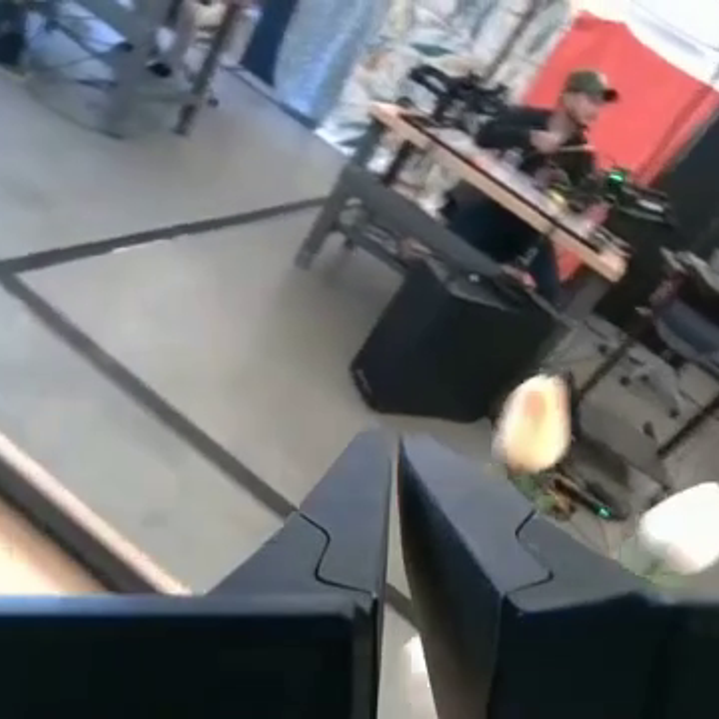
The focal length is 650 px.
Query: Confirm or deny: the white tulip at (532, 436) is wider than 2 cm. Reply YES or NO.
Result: YES
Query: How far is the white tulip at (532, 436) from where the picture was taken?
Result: Roughly 32.9 cm
